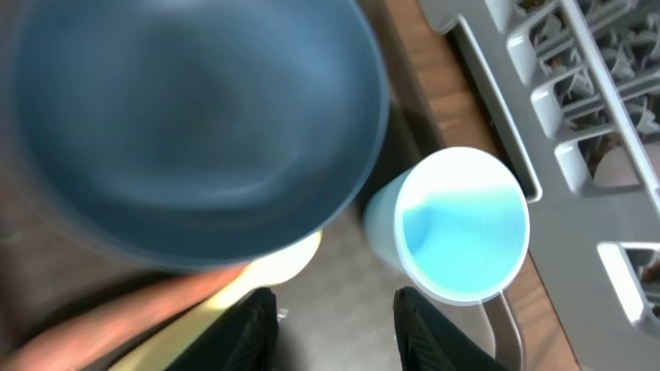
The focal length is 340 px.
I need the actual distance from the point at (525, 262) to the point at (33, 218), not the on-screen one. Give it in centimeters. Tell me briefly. Roughly 34.4 cm in a straight line.
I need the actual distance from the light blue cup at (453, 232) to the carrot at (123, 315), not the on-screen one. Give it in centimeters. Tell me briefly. Roughly 19.4 cm in a straight line.
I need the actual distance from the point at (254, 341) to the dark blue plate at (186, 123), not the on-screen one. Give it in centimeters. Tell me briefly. Roughly 17.7 cm in a straight line.
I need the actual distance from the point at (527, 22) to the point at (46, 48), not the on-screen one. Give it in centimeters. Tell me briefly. Roughly 28.0 cm in a straight line.
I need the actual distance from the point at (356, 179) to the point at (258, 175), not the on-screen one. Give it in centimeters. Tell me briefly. Roughly 7.5 cm in a straight line.
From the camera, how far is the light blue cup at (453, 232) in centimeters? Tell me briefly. Close to 20.4 cm.
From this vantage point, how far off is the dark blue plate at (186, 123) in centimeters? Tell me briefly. It's about 22.0 cm away.
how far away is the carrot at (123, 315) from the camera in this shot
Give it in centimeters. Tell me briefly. That's 18.1 cm.
